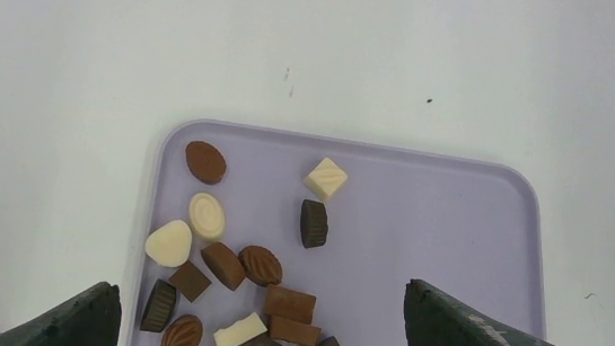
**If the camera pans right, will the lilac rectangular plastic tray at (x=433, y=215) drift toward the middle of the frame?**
yes

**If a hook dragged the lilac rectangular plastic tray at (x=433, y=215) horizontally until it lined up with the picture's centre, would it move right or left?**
left

